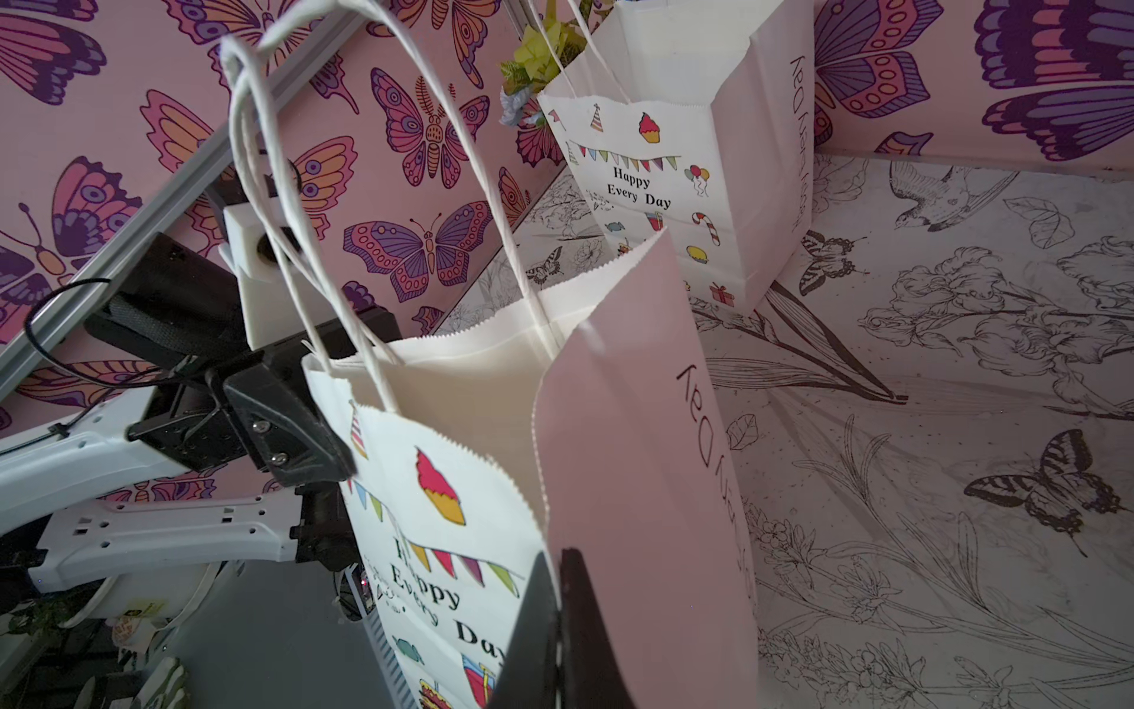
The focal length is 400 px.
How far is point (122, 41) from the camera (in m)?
0.456
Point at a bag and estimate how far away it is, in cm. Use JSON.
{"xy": [679, 109], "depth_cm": 30.2}
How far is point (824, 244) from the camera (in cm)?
48.1
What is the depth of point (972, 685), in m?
0.278
